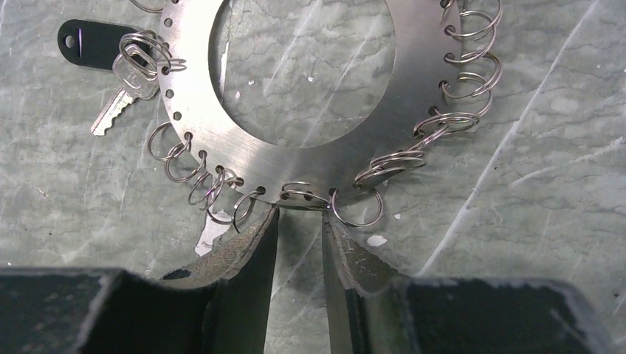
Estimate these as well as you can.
How far must the arm move sideways so the gripper is aligned with the black-tagged key at (88, 38)? Measure in mm. Format: JSON Count right as positive.
Answer: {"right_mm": -109}
How much approach distance remains between the fingertips and the black-tagged key at (88, 38)? Measure in mm. Format: JSON
Answer: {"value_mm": 75}
In which direction and by how much should the end effector translate sideways to align with the silver key at (139, 85)? Measure in mm. Format: JSON Positive means right.
Answer: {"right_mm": -83}
What's the along-axis gap between the gripper tips and the silver key at (139, 85)? Measure in mm. Format: JSON
Answer: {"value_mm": 58}
